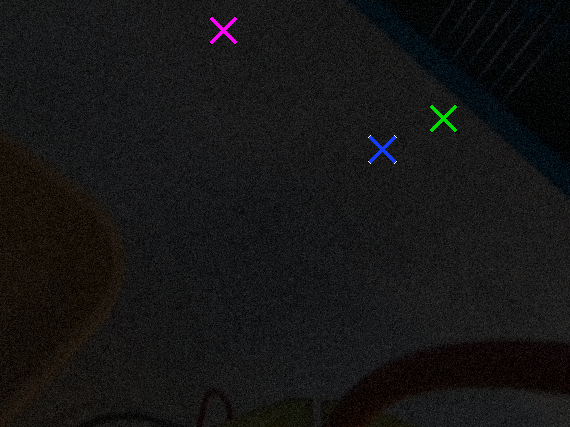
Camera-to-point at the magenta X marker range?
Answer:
21.0 inches
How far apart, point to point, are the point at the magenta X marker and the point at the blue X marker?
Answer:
6.8 inches
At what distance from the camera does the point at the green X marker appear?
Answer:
22.7 inches
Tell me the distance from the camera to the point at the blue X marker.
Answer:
20.1 inches
